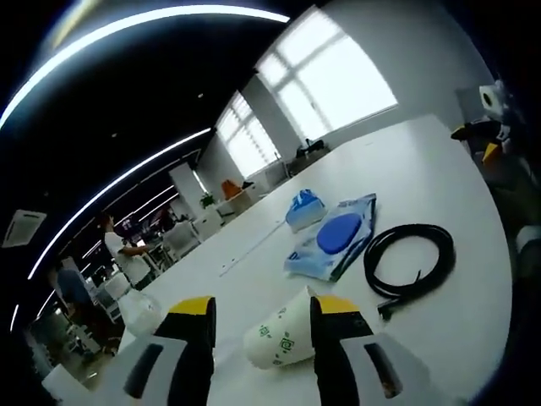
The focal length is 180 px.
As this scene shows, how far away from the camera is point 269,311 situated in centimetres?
24.8

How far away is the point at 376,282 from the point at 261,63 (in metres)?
3.444

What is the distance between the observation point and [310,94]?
2.137m

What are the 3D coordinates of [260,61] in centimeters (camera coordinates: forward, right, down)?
(226.0, -10.2, -267.8)

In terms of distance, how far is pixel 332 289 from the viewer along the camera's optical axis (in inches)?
8.69

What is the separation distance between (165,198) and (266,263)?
5001 mm

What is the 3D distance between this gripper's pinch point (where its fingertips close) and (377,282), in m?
0.143

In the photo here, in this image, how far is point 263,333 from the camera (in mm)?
142

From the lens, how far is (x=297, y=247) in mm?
326

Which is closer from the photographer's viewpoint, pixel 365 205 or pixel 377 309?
pixel 377 309

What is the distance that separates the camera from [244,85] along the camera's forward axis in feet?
9.292

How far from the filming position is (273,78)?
7.735 ft

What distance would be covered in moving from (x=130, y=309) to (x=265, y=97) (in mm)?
3399

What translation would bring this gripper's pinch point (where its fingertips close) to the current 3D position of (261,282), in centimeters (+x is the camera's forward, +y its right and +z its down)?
(21.1, -0.7, 8.4)

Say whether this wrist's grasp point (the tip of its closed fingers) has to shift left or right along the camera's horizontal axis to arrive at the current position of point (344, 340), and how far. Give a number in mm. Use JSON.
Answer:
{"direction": "right", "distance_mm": 37}

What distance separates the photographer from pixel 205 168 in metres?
5.221

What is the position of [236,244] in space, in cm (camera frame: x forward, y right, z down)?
(65.6, -11.4, 11.0)

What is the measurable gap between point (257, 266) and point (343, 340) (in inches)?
14.23

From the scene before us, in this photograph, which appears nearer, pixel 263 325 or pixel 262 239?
pixel 263 325

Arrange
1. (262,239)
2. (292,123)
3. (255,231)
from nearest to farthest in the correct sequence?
(262,239)
(255,231)
(292,123)

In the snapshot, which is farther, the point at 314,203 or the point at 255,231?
the point at 255,231

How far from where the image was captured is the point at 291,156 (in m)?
3.121

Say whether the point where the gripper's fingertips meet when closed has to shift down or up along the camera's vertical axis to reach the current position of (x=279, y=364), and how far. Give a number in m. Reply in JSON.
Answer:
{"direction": "down", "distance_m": 0.082}

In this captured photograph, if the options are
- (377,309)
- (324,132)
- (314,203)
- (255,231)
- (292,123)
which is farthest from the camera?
(292,123)

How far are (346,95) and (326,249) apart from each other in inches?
94.26

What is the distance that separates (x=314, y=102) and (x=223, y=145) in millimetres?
3060

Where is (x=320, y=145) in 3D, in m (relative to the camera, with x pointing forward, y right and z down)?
(2.327, 0.772, -0.990)
